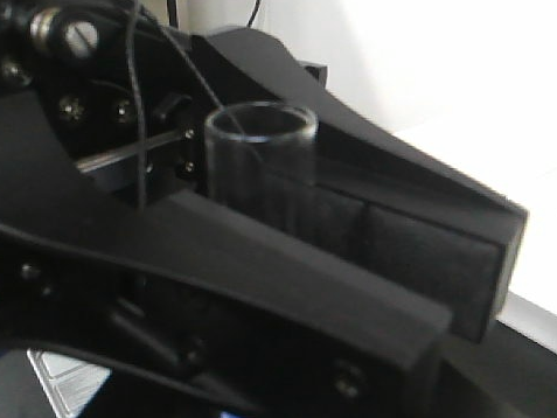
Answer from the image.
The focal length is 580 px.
The nearer to the camera, of the surface at column 129, row 127 and the surface at column 190, row 381, is the surface at column 190, row 381.
The camera is separated from the surface at column 466, row 216 by 9.5 centimeters.
The distance between the camera and the surface at column 461, row 185 comes out to 9.8 centimeters.
The distance between the camera and the surface at column 454, row 15 comes out to 71.0 centimeters.
Out of the surface at column 549, row 53 and the surface at column 215, row 19, closest to the camera is the surface at column 549, row 53.
